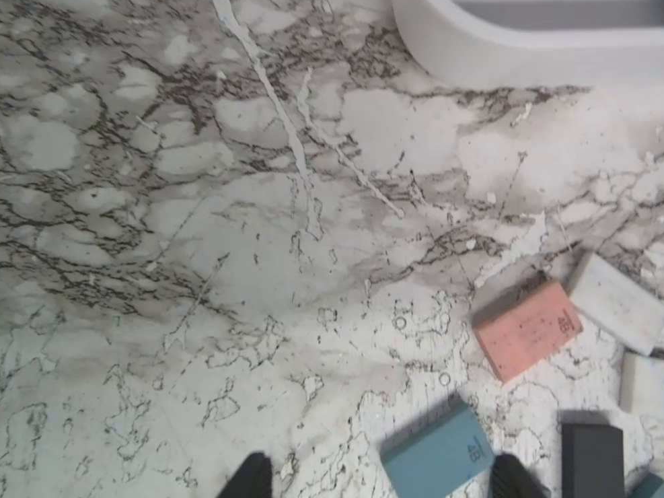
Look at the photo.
Operator: How far would I have to move to get from the pink eraser at (528, 329) to point (552, 369) in a straight line?
(A) 25 mm (B) 15 mm (C) 8 mm
Robot: (A)
Operator: From this vantage point, how far off is the pink eraser at (528, 329)?
(A) 192 mm (B) 110 mm
Robot: (A)
Operator: How far from the camera would you say point (22, 222) is?
(A) 200 mm (B) 128 mm
Robot: (A)
Operator: Give me the range from the camera to the black eraser at (593, 484).
(A) 280 mm (B) 189 mm
Robot: (B)
Operator: Quick check: how far is the black eraser at (593, 484) from point (409, 29)?
(A) 406 mm (B) 195 mm (C) 94 mm
Robot: (B)
Operator: please estimate depth for point (4, 166)
(A) 99 mm (B) 409 mm (C) 829 mm (D) 201 mm
Robot: (D)
Operator: What distance separates the blue eraser at (437, 455) from the camera?
(A) 132 mm (B) 189 mm
Robot: (B)
Operator: i need the depth for point (593, 330)
(A) 428 mm (B) 94 mm (C) 201 mm (D) 911 mm
Robot: (C)
